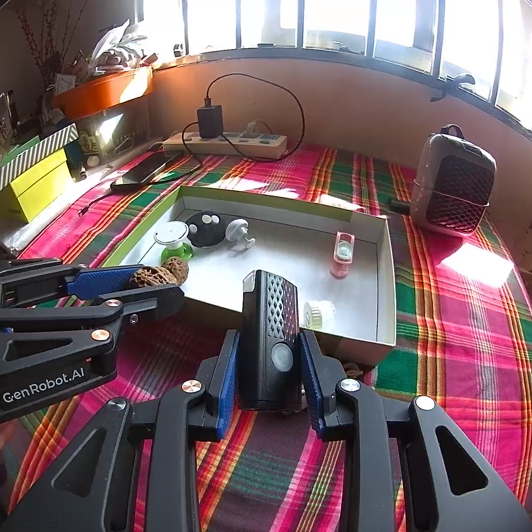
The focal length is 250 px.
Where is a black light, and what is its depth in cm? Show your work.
Pixel: (271, 340)
Endpoints: (239, 341), (297, 339)
Size in the image = √((297 − 239)² + (341 − 339)²) = 58 px
Real size ≈ 2.6 cm
Depth = focal length × real size / size in the image = 250 × 2.6 / 58 = 11.2 cm
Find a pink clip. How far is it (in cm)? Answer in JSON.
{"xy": [343, 252], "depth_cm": 22.0}
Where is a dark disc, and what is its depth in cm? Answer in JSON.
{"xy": [206, 229], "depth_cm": 24.5}
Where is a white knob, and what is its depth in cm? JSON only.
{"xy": [237, 231], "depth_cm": 24.5}
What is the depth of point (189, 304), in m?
0.18
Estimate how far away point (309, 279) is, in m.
0.23
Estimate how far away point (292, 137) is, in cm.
49.7
